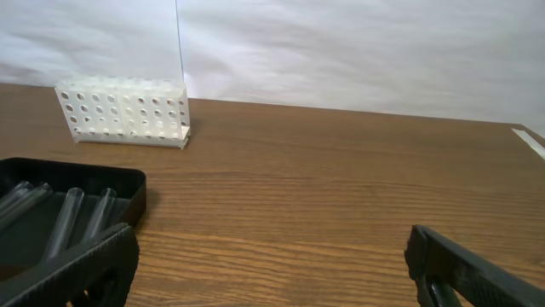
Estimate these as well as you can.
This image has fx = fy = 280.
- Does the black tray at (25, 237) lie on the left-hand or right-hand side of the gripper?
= left
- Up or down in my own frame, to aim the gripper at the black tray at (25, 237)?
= down
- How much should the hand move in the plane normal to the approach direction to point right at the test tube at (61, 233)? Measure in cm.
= left 22.6, down 13.7
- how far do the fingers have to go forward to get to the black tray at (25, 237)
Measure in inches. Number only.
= 5.4
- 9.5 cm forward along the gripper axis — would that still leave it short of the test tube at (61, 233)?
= yes
